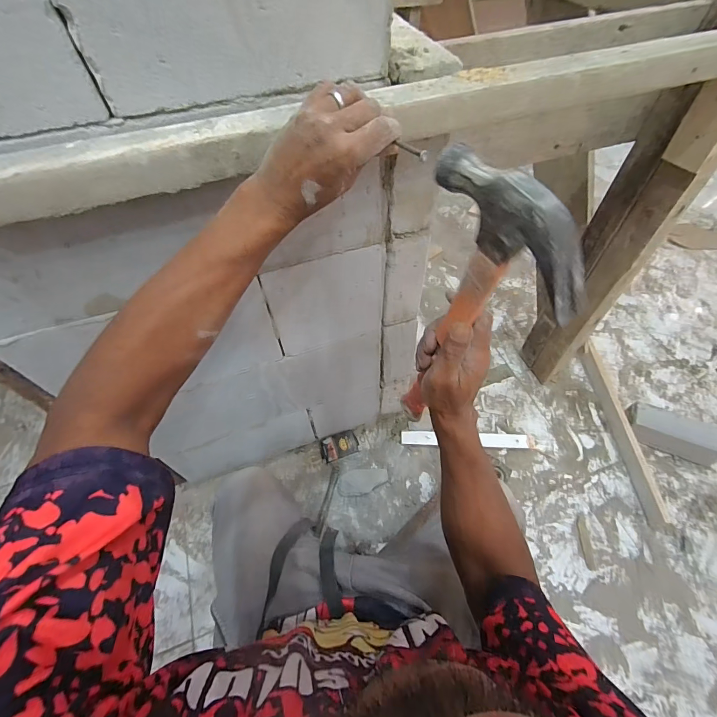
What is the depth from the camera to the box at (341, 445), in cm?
97.3
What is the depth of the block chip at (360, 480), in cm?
92.0
